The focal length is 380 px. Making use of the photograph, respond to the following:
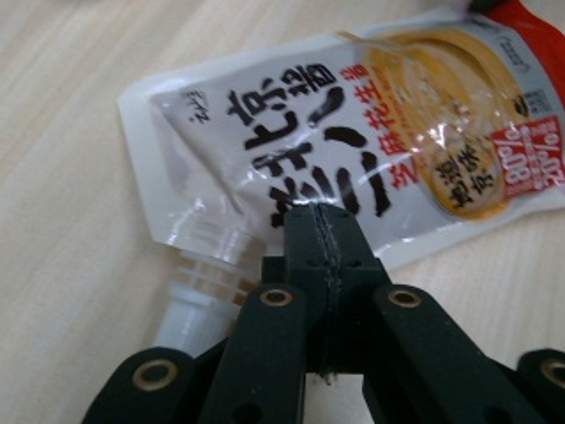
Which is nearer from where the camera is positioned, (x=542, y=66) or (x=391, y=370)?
(x=391, y=370)

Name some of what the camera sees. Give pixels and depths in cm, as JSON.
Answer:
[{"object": "white spout", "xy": [195, 295], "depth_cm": 9.6}]

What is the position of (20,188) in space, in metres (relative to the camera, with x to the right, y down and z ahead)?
(-0.081, -0.007, 0.118)

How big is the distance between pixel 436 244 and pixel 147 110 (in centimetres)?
10.5

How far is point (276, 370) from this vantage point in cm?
5.3

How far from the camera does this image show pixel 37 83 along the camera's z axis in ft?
0.426

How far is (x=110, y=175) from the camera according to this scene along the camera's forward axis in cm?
12.3

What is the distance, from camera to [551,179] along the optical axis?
12.9 cm

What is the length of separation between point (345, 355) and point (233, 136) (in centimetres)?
7.1

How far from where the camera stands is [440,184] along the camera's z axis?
117 millimetres

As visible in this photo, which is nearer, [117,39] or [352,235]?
[352,235]

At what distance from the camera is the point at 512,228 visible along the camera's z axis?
13.2cm

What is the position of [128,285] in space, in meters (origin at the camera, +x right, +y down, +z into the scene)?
(-0.046, 0.022, 0.113)

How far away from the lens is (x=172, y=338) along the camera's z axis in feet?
0.312

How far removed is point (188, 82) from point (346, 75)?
5.5 centimetres

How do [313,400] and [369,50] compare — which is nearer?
[313,400]

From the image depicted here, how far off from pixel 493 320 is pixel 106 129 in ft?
0.459

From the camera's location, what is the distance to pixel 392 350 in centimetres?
6.1
